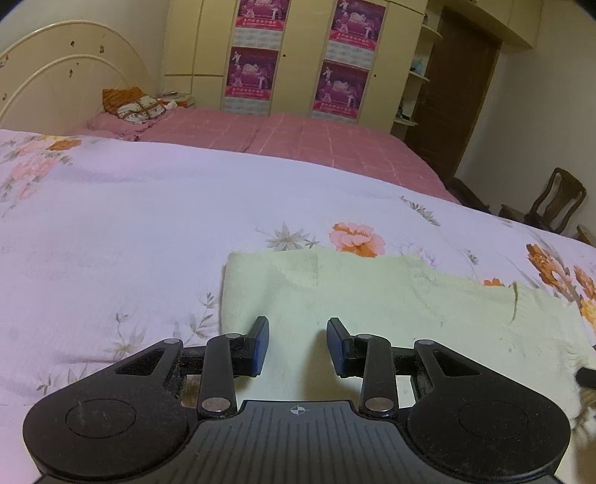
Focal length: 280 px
Find the distance between the lilac bedspread at (112,231) and the surface at (415,305). Use cm. Write 'None' for anything that's not in the picture.
26.0
Which is further into the scene, the surface at (88,257) or the surface at (290,42)?
surface at (290,42)
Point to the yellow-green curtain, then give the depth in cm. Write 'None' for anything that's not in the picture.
None
Do you have the pale yellow-green knit garment in sight?
Yes
